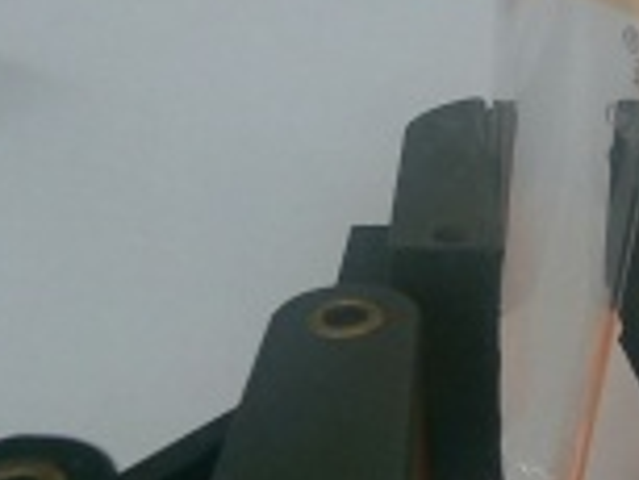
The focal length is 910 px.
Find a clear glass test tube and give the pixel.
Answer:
[578,106]

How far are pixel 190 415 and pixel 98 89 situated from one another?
0.463ft

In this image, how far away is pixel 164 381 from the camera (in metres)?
0.255

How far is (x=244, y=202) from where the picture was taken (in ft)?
0.957

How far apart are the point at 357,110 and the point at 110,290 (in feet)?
0.320

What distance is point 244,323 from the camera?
263mm

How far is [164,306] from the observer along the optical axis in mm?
271

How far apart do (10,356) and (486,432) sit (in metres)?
0.214

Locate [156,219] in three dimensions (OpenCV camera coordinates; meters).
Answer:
(-0.048, -0.007, 0.293)

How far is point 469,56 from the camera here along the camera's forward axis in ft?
1.043

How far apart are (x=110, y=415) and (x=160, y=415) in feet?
0.043

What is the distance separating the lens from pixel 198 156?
0.308 metres

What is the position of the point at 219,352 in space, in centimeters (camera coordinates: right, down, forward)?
(-2.5, 3.0, 25.8)

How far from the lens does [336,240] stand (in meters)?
0.275

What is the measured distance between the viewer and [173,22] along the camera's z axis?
35.7 centimetres
